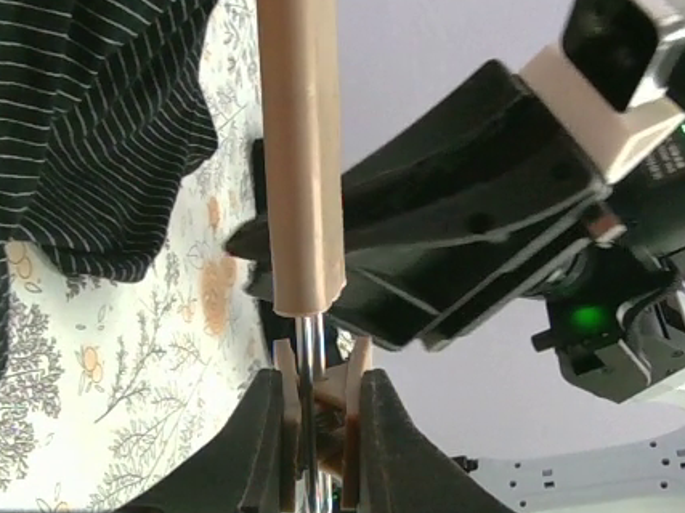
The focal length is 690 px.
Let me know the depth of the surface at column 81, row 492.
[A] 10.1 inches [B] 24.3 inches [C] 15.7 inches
A
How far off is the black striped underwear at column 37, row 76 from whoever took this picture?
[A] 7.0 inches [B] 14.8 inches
A
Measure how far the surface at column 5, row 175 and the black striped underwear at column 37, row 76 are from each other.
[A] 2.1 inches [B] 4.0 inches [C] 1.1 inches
C
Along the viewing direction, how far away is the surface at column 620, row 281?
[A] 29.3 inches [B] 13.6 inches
B
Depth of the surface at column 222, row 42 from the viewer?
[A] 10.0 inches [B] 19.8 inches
B
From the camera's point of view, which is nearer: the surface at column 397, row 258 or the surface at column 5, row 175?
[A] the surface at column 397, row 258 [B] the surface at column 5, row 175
B
